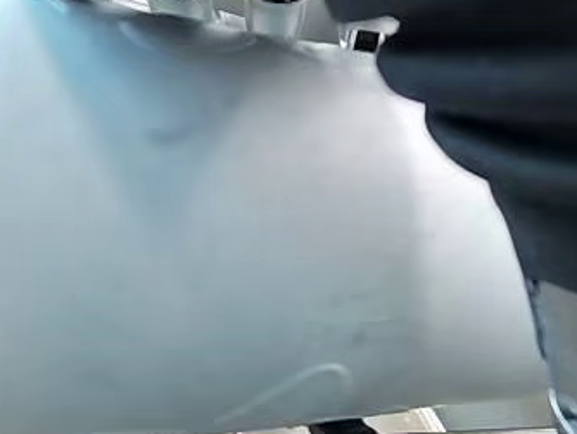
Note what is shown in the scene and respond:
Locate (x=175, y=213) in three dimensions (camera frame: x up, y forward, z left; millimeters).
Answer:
(1, 87, 19)

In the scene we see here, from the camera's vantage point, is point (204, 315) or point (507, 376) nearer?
point (204, 315)

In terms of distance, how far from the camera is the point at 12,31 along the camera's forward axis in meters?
0.086

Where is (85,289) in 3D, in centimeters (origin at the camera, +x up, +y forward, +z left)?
(-1.1, 8.6, 3.2)

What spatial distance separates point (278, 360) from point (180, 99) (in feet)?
0.164

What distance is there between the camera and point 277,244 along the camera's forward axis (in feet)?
0.306

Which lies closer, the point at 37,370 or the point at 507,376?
the point at 37,370

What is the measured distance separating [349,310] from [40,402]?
5.4cm

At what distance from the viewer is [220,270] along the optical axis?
0.299 feet

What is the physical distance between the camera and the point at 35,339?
0.284 feet

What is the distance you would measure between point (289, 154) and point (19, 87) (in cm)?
4.5

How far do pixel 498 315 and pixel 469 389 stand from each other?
0.065ft

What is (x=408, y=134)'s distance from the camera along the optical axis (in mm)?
99

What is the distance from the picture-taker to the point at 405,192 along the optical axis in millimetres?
99

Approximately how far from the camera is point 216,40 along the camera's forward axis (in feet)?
0.319

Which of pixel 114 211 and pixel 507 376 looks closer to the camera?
pixel 114 211

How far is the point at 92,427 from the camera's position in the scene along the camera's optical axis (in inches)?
3.74

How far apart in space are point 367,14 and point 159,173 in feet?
0.143

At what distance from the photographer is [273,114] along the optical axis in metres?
0.092

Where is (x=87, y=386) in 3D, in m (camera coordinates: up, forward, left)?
(-0.028, 0.091, 0.033)
